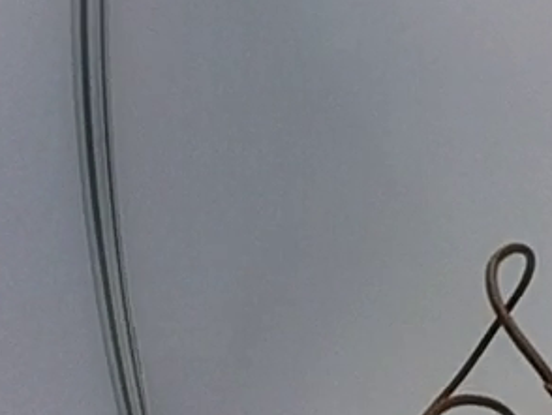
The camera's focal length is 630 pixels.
With the spot at (4, 222) set to zero depth, the spot at (372, 335) sits at 19.8 cm.
The distance from the camera to the spot at (107, 143) is 67.8 cm.
In this image, the depth of the spot at (248, 32) is roughly 61.6 cm.
distance from the spot at (107, 143) to the spot at (337, 276) is roughly 29.0 cm
